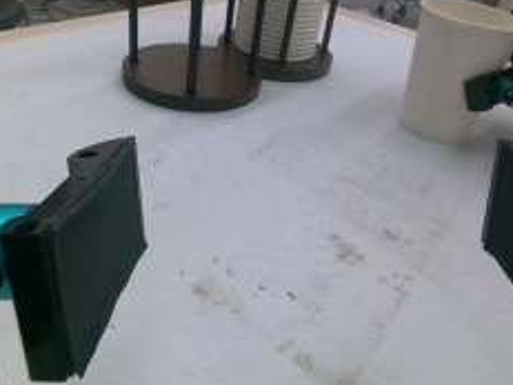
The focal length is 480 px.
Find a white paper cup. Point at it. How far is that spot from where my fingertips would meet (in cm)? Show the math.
Where the fingertips would meet: pixel (315, 189), depth ≈ 11.2 cm
White paper cup: pixel (469, 32), depth ≈ 31.6 cm
Forward = object depth - fingertip depth = 31.6 - 11.2 = 20.4 cm
Right of the fingertips ≈ 12.2 cm
Down from the fingertips ≈ -9.1 cm
Distance = sqrt(forward^2 + right^2 + down^2) = sqrt(20.4^2 + 12.2^2 + (-9.1)^2) = 25.5 cm
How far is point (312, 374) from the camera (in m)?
0.177
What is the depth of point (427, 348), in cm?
19.6
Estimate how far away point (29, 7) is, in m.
2.364
